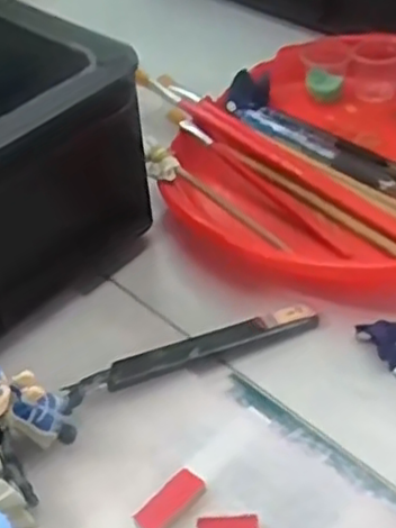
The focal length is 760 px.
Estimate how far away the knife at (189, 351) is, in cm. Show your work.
Opposite edges: (61, 390), (314, 310)
Physical span parallel to the image plane ≈ 14.1 cm
Apparent span = √((314 − 61)² + (390 − 310)²) = 265 px
Distance = focal length × physical span ÷ apparent span = 760 × 14.1 ÷ 265 = 40.4 cm
